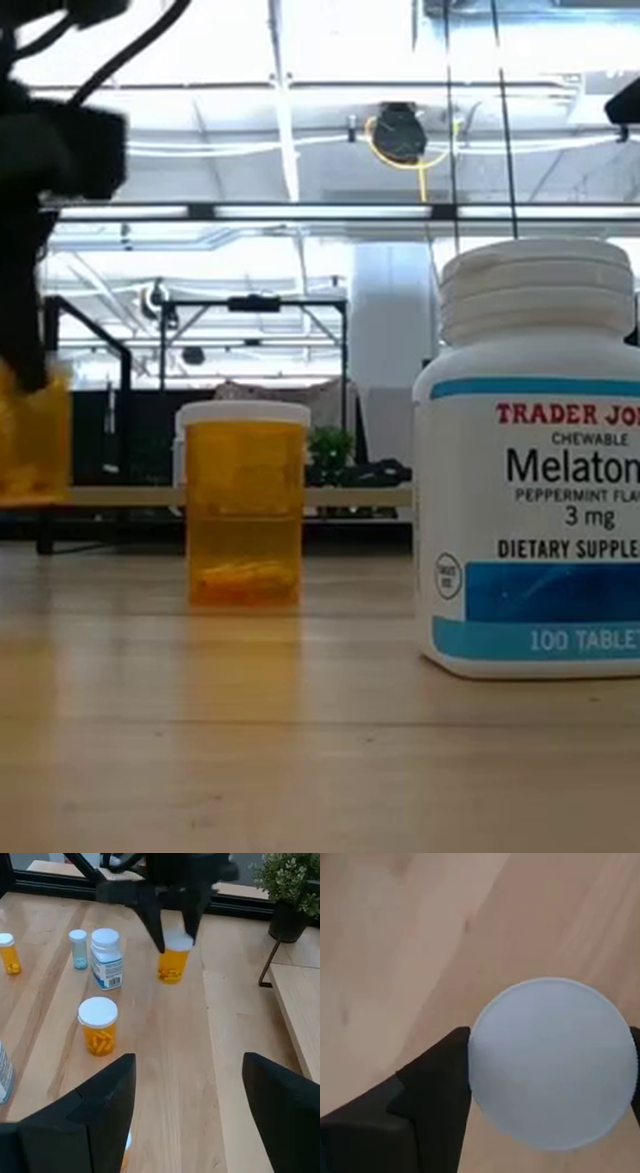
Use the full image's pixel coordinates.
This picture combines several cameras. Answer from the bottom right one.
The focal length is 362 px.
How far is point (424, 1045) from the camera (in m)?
0.193
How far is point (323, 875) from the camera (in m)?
0.201
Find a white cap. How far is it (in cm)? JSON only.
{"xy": [552, 1061], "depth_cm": 9.0}
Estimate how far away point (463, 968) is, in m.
0.193
